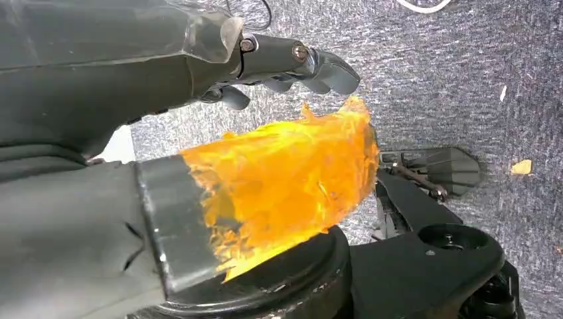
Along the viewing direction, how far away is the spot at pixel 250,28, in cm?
Around 67.6 centimetres.
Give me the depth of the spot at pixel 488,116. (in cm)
Somewhere near 45.0 centimetres.
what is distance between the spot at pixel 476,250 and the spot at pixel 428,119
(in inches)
I get 14.6 inches.
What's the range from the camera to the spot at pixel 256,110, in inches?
Looks like 28.0 inches.
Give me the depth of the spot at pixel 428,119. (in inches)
That's 19.7 inches.
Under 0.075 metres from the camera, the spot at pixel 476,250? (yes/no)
No.
